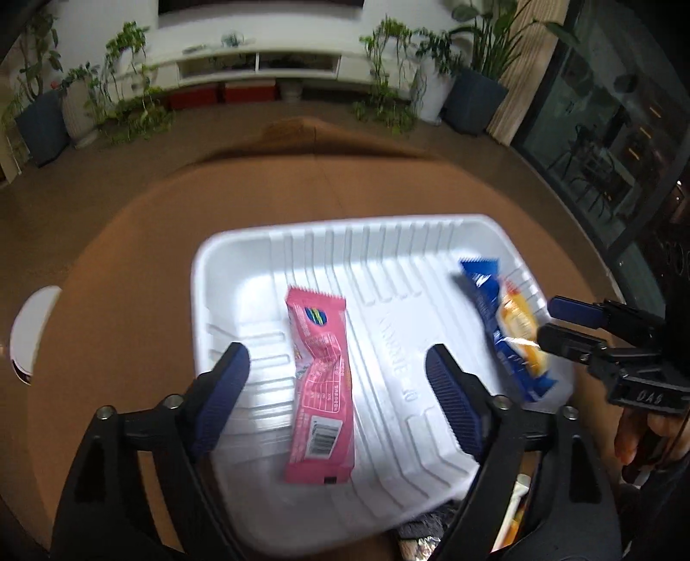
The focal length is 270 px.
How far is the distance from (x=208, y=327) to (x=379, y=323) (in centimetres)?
11.2

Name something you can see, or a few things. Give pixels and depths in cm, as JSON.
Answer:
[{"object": "pink foil snack packet", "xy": [320, 384], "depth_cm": 13.0}, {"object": "white ribbed foam tray", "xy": [242, 268], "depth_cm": 17.7}, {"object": "round brown table", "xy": [130, 276], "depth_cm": 17.0}]

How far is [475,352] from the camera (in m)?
0.18

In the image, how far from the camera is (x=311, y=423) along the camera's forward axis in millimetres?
118

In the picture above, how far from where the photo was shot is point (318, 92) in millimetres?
1482

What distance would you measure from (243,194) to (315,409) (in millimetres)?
197

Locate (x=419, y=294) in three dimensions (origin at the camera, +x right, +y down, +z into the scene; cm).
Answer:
(6.4, 1.4, 20.4)

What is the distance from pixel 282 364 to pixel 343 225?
103 millimetres

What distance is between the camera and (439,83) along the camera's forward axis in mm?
1374

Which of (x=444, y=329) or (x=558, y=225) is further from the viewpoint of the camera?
(x=558, y=225)

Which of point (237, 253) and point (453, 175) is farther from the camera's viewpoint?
point (453, 175)

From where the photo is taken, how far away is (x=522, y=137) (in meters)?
1.82

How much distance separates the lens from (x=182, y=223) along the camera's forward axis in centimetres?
20.5

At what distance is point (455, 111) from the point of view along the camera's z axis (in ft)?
5.23

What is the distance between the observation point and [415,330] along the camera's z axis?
18.5 centimetres

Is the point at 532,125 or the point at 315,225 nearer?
the point at 315,225

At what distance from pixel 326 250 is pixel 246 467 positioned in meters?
0.15

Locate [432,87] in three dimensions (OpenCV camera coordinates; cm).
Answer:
(64.9, -128.6, 140.9)
